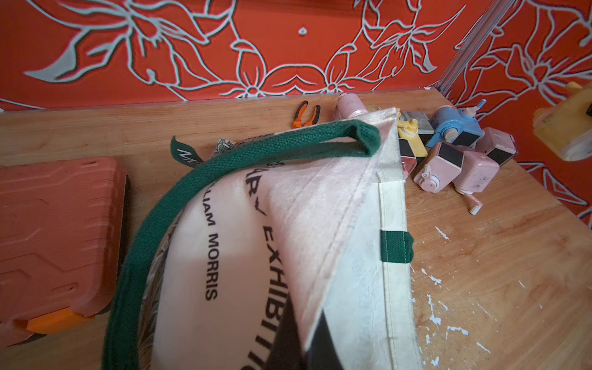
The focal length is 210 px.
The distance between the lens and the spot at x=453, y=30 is 23.8 inches.
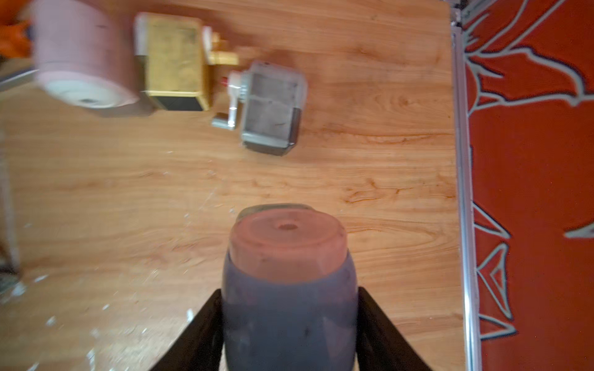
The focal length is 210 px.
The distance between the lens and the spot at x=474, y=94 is 14.6 inches.
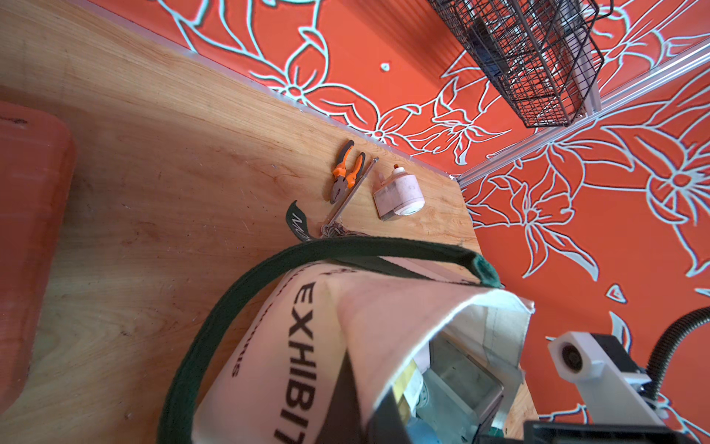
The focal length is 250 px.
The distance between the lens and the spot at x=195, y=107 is 12.6 inches.
